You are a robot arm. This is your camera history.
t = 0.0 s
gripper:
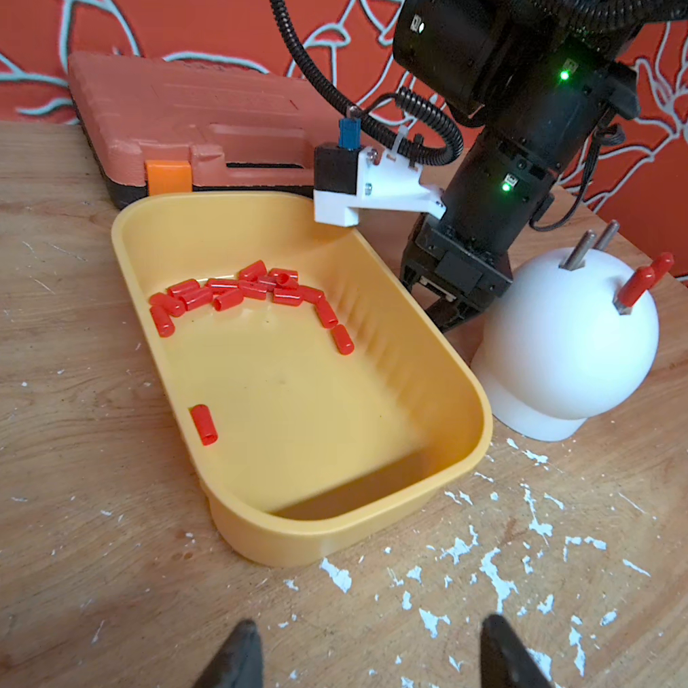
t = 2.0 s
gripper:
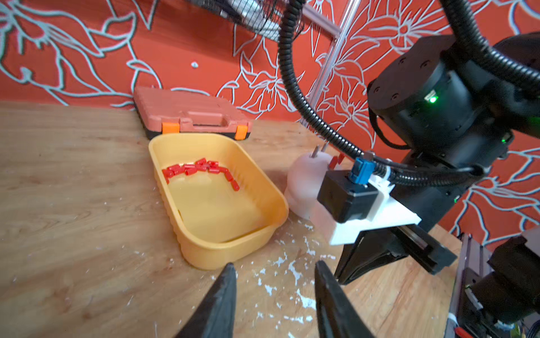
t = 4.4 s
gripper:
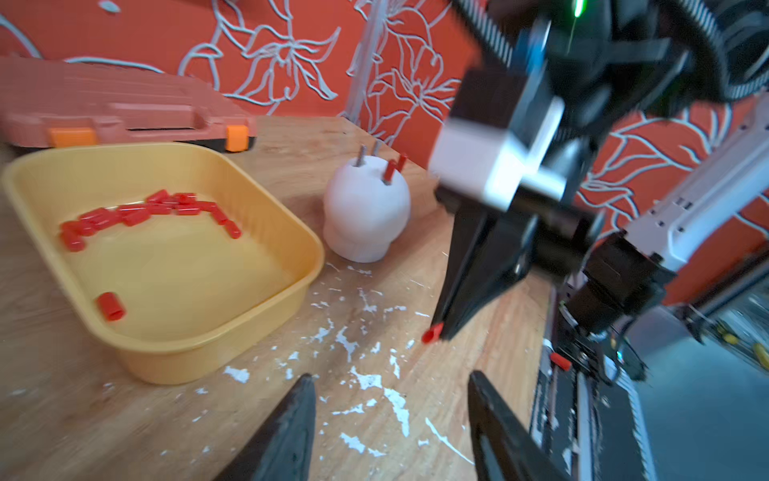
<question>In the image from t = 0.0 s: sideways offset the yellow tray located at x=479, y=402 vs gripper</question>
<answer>Right by 6.5 cm.</answer>
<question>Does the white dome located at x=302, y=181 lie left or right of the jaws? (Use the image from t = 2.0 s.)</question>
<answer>Right.</answer>
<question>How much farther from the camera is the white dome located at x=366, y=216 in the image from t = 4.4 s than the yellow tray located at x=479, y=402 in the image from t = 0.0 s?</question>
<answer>5.0 cm.</answer>
